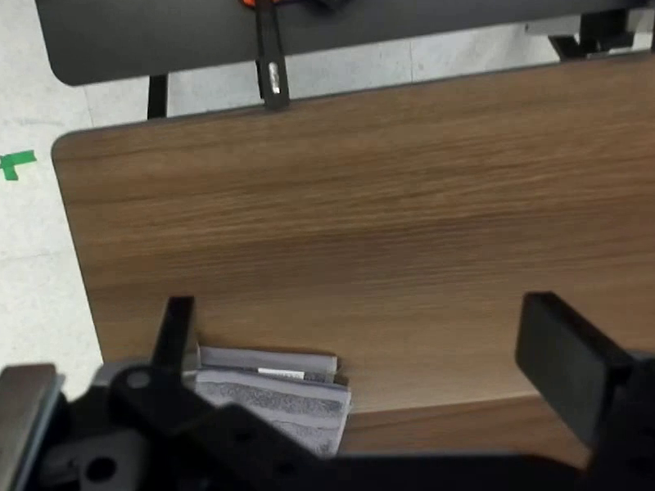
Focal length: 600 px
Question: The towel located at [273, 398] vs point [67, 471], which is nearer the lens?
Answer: point [67, 471]

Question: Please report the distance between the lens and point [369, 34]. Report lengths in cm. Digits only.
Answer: 44.0

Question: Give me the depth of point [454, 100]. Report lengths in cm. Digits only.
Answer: 46.1

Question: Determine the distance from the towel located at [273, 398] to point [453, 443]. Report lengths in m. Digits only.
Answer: 0.185

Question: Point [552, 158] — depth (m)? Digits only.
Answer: 0.485

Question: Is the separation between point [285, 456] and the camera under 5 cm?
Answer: Nope.

